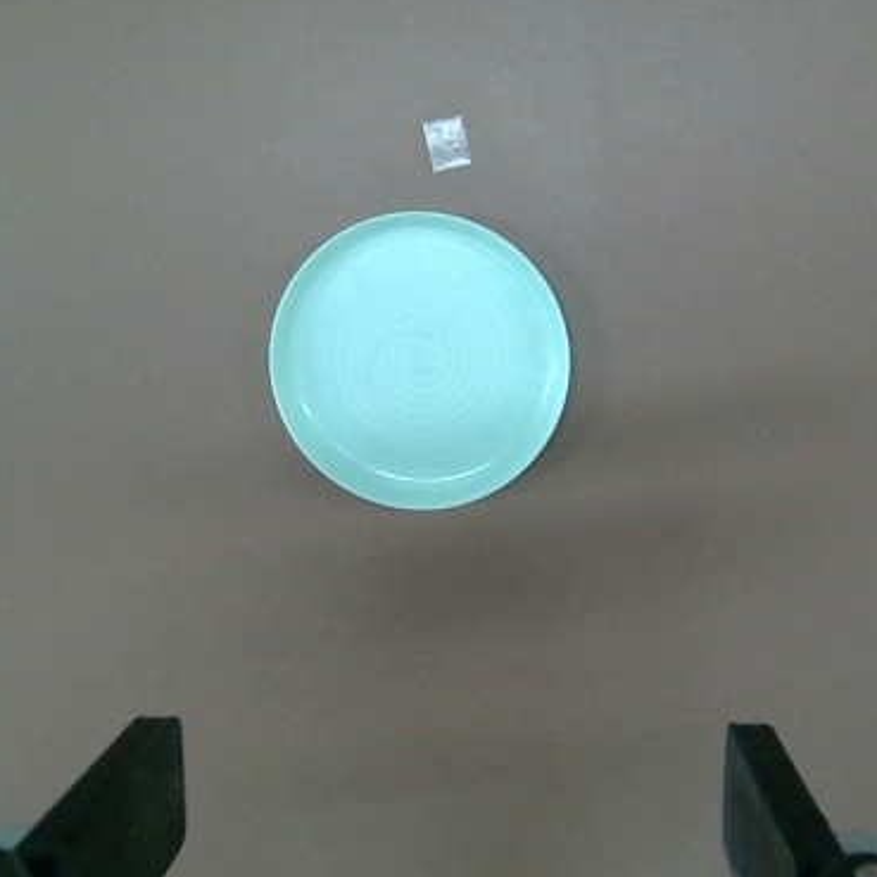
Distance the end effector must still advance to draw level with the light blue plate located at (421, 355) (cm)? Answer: approx. 42.4 centimeters
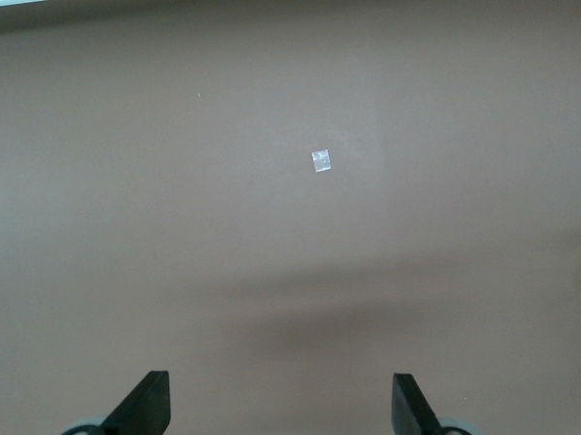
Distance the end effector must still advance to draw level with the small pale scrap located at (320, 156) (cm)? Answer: approx. 42.3 centimeters
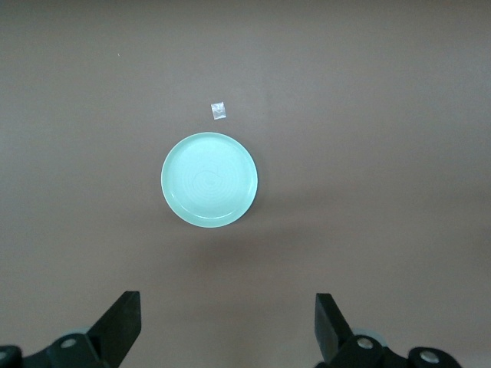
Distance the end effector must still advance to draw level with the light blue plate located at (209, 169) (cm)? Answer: approx. 42.7 centimeters
